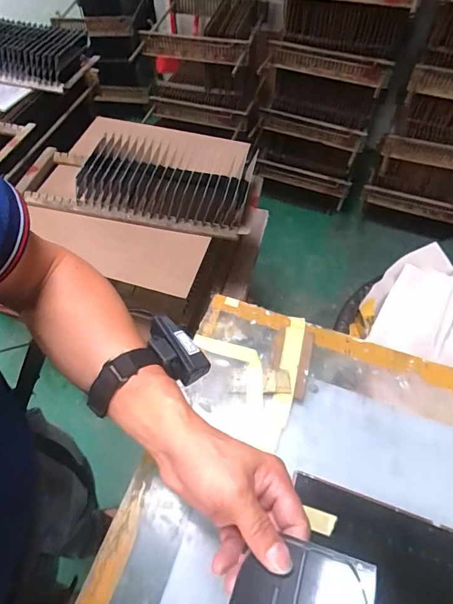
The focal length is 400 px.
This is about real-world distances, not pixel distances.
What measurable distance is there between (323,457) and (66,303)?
1.120 ft

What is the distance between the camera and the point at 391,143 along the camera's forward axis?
1543mm

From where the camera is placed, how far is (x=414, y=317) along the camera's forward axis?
102.2 cm

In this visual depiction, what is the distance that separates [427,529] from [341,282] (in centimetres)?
129.5

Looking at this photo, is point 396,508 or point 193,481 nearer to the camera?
point 193,481

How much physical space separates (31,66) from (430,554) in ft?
4.12

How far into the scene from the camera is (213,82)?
1.53 meters

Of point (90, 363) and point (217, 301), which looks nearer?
point (90, 363)

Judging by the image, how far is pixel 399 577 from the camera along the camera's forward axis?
1.446 feet

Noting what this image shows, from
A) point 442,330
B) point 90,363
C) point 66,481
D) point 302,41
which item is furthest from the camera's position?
point 302,41

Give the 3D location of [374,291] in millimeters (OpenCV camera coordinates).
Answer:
(366, -31, 1043)

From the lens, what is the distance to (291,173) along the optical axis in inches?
71.12

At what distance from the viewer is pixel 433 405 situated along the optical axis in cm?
55.0

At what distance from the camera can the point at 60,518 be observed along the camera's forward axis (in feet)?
1.85

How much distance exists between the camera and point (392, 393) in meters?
0.55

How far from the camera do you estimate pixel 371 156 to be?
68.67 inches

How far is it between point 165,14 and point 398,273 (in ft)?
4.78

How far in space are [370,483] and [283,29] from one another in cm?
152.3

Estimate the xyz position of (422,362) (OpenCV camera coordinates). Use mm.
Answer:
(258, 78, 566)

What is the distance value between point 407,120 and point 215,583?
1.57m

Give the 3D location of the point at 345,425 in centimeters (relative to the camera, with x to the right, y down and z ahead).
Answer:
(14.4, 15.0, 52.4)

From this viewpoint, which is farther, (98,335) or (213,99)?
(213,99)

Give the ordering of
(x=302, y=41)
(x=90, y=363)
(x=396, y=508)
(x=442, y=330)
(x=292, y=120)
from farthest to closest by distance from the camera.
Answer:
(x=292, y=120) > (x=302, y=41) > (x=442, y=330) > (x=396, y=508) > (x=90, y=363)
